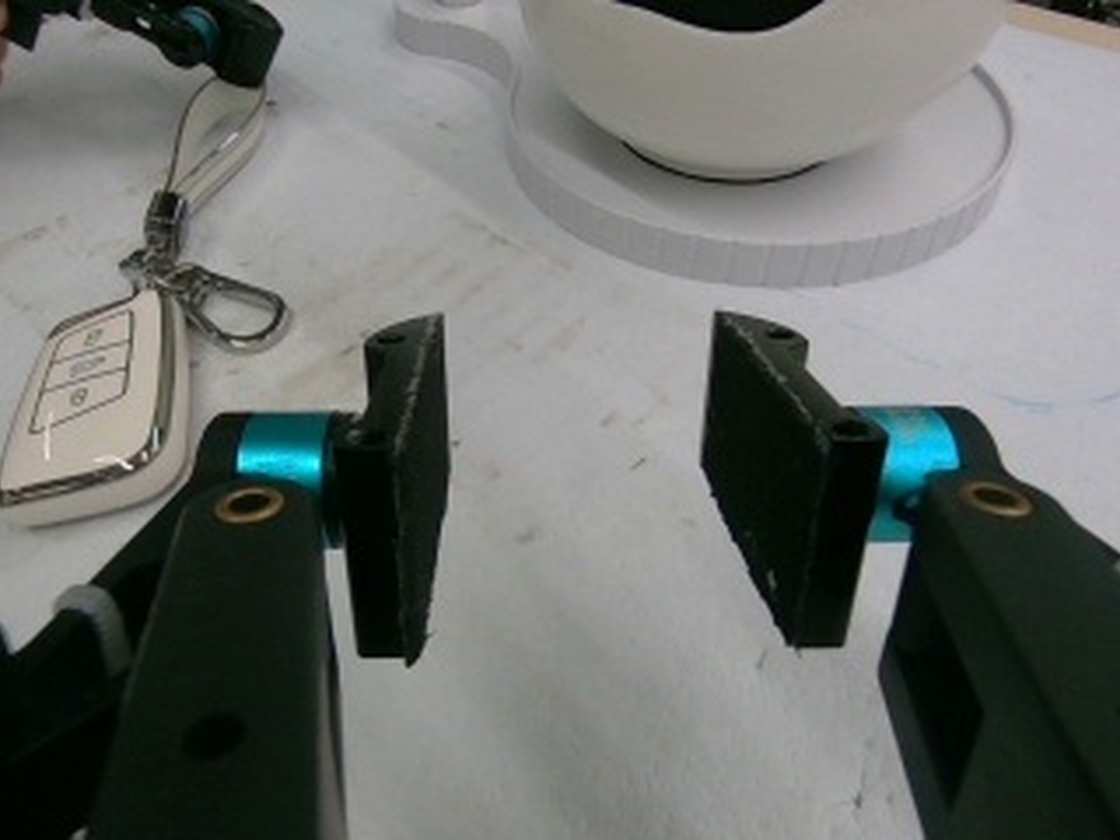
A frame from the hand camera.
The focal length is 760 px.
Can I get the width of the white car key fob?
A) 4.2 cm
B) 17.7 cm
C) 8.6 cm
D) 36.4 cm
A
What is the depth value of the white car key fob?
A) 18.0 cm
B) 30.0 cm
A
